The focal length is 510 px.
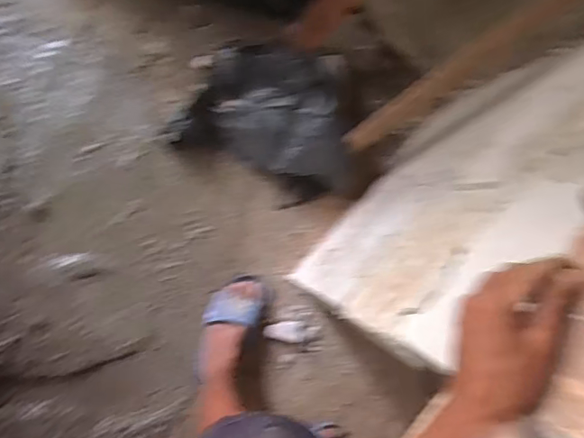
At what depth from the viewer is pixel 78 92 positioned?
117.4 cm

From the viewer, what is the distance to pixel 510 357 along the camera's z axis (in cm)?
36.7

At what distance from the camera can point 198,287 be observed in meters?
1.233

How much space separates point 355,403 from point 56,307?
751 mm

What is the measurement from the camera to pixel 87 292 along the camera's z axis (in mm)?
1162

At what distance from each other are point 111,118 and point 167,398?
26.48 inches

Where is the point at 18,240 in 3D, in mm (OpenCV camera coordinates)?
(-596, 46, 1103)

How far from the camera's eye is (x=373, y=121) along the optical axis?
42.92 inches

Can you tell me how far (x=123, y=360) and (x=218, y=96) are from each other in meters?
0.655

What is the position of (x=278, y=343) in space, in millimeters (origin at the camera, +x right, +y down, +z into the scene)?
(-34, 305, 1237)

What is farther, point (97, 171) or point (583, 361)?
point (97, 171)

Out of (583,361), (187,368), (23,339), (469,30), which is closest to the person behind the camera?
(583,361)

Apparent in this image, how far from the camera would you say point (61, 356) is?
1134 mm

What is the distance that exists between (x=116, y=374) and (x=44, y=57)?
752 millimetres

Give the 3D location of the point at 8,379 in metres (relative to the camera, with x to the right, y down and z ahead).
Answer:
(-0.613, 0.348, 1.091)

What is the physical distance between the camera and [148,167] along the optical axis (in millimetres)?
1190

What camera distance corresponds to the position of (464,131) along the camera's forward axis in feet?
3.204

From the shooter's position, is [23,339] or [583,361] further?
[23,339]

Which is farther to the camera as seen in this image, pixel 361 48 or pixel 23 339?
pixel 361 48

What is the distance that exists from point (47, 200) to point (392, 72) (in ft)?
2.833

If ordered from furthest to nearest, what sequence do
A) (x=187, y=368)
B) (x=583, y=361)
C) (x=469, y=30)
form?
(x=187, y=368)
(x=469, y=30)
(x=583, y=361)

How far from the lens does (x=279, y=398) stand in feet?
4.064

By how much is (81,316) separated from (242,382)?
405 millimetres
